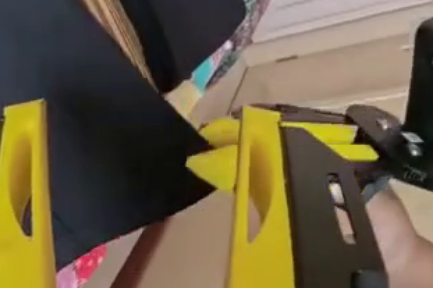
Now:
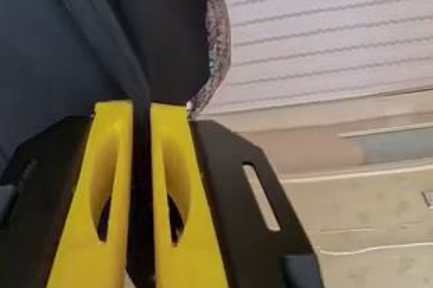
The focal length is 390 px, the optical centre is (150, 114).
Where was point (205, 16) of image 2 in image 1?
out of view
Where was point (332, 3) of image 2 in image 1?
out of view
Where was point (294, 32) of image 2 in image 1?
out of view
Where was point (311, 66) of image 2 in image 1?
out of view
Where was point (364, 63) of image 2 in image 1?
out of view
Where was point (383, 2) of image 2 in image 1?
out of view
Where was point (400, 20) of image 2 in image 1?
out of view
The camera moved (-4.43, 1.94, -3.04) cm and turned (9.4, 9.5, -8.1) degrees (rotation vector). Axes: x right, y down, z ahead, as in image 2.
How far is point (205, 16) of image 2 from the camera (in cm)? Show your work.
Same point in image 1: out of view, so can't triangulate
Estimated depth ≈ 64.8 cm
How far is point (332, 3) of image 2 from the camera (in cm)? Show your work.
Same point in image 1: out of view, so can't triangulate
Estimated depth ≈ 213.6 cm
